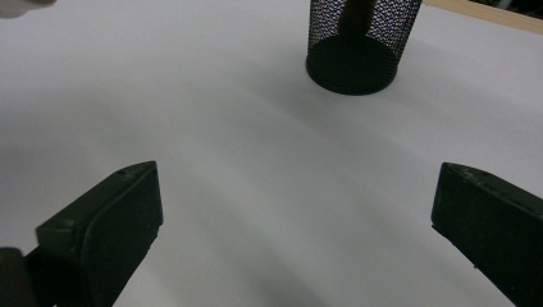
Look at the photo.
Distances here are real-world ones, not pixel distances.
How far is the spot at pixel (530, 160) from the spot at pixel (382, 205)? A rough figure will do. Approx. 11 centimetres
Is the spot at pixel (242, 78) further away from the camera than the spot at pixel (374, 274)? Yes
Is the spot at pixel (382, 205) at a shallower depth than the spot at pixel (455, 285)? No
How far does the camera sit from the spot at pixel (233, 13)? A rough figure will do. Approx. 34 centimetres
